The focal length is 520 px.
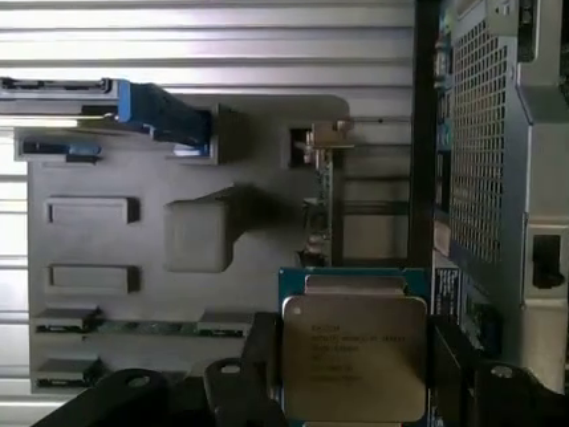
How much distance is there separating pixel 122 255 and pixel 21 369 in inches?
4.52

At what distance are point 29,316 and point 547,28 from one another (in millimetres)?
362

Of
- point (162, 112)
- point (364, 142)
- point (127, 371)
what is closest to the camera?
point (127, 371)

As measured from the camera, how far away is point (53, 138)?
346 millimetres

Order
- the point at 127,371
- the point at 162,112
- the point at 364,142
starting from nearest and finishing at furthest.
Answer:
the point at 127,371 → the point at 162,112 → the point at 364,142

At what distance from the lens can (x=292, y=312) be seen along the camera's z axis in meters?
0.140

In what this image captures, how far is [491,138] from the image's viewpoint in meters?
0.223

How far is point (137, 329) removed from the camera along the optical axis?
0.356 m

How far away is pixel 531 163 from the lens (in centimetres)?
18.1

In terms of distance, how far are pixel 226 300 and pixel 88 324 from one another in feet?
0.300

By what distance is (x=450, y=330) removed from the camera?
0.432ft

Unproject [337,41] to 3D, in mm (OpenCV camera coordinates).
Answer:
(36, -116, 346)

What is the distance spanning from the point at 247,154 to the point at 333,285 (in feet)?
0.722

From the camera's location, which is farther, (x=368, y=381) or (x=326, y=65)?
(x=326, y=65)

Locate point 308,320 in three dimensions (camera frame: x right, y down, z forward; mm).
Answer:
(6, 28, 139)

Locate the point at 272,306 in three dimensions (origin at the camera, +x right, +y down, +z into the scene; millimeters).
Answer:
(-8, 63, 357)

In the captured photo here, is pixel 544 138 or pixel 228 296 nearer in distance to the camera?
pixel 544 138

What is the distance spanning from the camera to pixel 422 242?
33.9 centimetres

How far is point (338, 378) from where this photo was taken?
0.453 feet

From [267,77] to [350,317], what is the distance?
0.248 metres

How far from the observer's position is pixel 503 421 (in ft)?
0.285

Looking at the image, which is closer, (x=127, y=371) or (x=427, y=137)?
(x=127, y=371)

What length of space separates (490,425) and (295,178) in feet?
0.885
